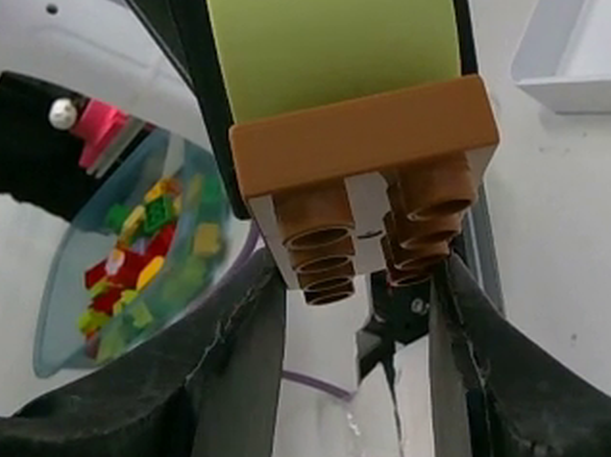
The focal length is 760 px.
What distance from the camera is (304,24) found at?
0.091 meters

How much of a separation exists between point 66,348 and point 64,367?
26mm

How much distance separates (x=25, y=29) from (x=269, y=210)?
40.6cm

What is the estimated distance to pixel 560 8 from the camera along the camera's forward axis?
0.515 metres

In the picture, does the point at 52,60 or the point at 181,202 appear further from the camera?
the point at 181,202

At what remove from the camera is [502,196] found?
524 mm

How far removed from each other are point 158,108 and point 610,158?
28.9 centimetres

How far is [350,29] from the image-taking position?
91 mm

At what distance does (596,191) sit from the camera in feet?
1.485

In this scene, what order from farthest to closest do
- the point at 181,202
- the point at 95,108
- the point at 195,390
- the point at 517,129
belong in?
1. the point at 95,108
2. the point at 181,202
3. the point at 517,129
4. the point at 195,390

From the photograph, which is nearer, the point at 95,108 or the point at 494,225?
the point at 494,225

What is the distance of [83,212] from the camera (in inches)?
43.77

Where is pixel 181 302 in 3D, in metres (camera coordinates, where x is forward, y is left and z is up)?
(0.883, 0.138, -0.082)

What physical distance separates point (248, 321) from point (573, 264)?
1.227 feet

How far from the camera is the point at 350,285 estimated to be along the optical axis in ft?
0.429

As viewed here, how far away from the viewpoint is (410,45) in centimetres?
9.2

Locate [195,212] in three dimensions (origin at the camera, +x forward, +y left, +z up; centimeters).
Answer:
(86.8, 12.2, 2.0)

